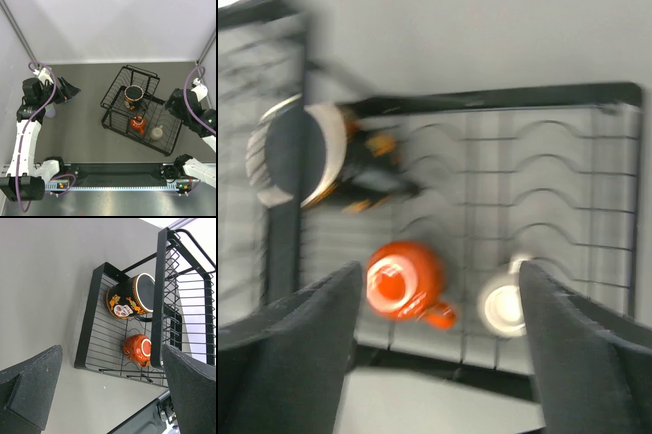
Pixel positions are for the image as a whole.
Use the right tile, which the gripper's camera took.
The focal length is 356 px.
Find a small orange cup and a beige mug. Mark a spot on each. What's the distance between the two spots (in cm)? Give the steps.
Small orange cup: pixel (398, 280), depth: about 34.7 cm
Beige mug: pixel (503, 307), depth: about 31.7 cm
Difference across the image: about 10.0 cm
Depth difference = 34.7 - 31.7 = 3.0 cm
Total distance = sqrt(difference across the image^2 + depth difference^2) = sqrt(10.0^2 + 3.0^2) = 10.4 cm
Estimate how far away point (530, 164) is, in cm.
36.8
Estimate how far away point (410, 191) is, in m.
0.34
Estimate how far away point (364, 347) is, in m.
0.41
